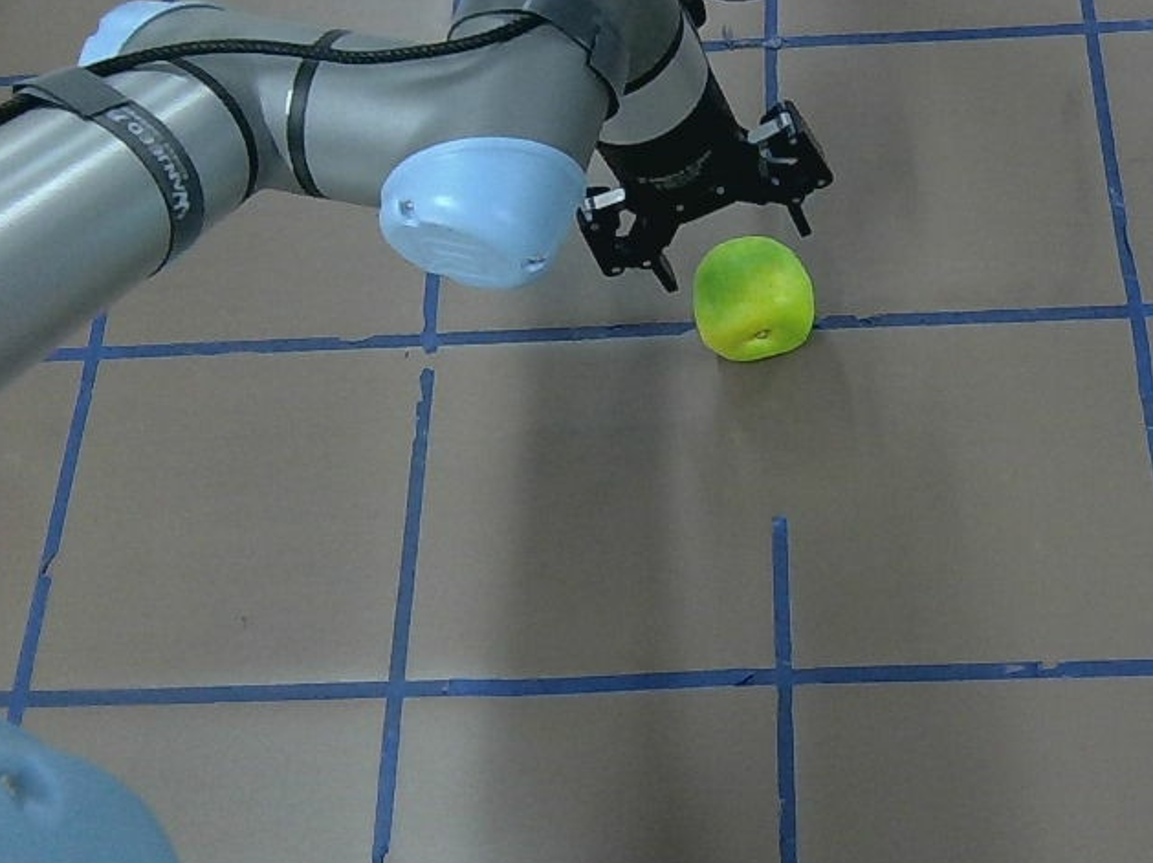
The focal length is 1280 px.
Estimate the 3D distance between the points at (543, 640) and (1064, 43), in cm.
57.4
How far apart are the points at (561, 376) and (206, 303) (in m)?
0.267
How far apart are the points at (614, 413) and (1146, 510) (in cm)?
35.2
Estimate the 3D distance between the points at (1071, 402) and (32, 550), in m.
0.695
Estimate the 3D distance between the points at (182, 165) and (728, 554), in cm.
44.2
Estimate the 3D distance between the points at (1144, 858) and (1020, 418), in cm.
27.4
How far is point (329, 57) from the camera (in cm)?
53.1
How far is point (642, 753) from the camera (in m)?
0.771
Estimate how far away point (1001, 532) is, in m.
0.816
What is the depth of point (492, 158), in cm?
51.0
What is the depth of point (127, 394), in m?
0.891
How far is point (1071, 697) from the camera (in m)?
0.772
